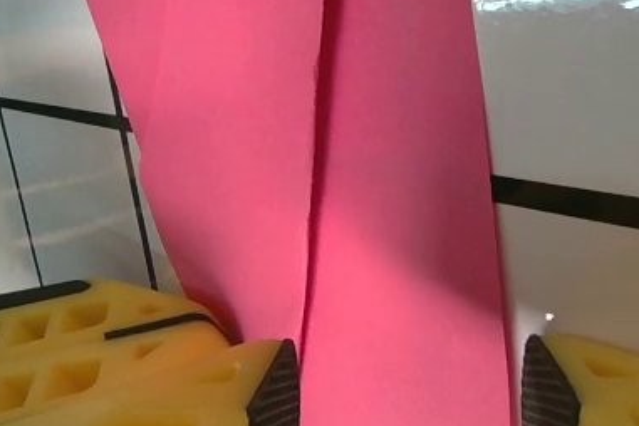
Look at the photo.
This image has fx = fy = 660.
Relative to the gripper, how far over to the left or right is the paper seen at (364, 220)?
Left 0.3 in.
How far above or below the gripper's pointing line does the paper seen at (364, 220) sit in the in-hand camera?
Up 0.4 in.
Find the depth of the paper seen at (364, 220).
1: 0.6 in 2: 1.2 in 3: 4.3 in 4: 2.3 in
3: 4.3 in
